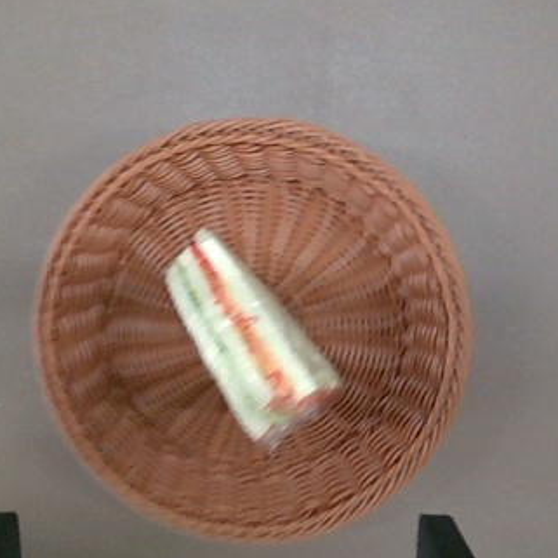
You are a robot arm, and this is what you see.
### If the camera can't move and both are equally far away, which of the sandwich or the round reddish-brown wicker basket at (96, 386) would need a more telephoto setting to fill the picture?
the sandwich

### If someone wrote a plus sign in front of their answer for the length of the round reddish-brown wicker basket at (96, 386) minus the length of the sandwich, did they err?
no

